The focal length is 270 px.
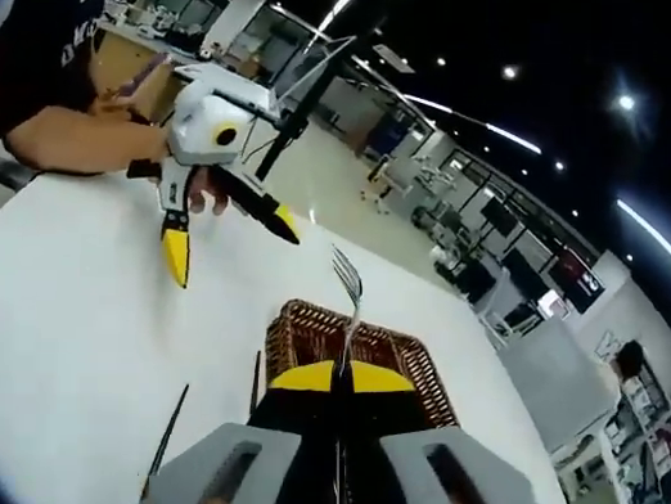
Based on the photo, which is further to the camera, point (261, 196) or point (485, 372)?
point (485, 372)

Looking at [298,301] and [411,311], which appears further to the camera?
[411,311]

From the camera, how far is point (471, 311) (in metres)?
0.888

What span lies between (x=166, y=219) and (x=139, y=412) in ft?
0.553

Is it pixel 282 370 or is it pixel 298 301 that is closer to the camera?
pixel 282 370

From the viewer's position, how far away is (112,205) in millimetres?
267

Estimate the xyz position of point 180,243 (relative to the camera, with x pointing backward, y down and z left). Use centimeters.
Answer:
(-19.7, -0.6, 12.7)

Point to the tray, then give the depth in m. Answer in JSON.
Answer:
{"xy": [406, 349], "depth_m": 0.416}

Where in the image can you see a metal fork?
(351, 291)

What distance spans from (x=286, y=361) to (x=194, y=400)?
97mm

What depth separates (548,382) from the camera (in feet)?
2.052

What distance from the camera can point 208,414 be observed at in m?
0.195

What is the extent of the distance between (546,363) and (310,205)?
8.215 ft

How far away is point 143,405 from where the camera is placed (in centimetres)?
15.6

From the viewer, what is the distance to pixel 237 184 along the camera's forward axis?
28.5 cm

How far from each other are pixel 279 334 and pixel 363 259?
0.383 meters

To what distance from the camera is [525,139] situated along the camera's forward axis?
11.172ft

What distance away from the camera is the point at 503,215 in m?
3.409

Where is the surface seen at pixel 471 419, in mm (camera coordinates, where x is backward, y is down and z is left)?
(-405, 330, -260)
